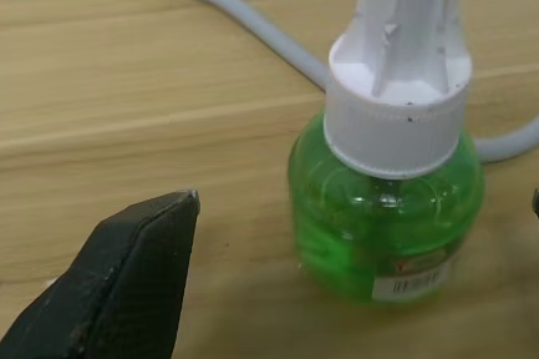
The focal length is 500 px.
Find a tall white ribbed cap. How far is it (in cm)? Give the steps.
Pixel: (401, 66)
Endpoints: (333, 43), (468, 57)
Apparent span = sqrt((468 - 333)**2 + (57 - 43)**2) = 136 px
Actual span ~ 2.1 cm
Depth = focal length * actual span / apparent span = 500 * 2.1 / 136 = 7.7 cm
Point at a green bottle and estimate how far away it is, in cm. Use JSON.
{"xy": [385, 175], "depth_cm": 8.5}
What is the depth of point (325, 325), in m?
0.10
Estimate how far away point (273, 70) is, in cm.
15.9
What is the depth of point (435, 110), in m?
0.08
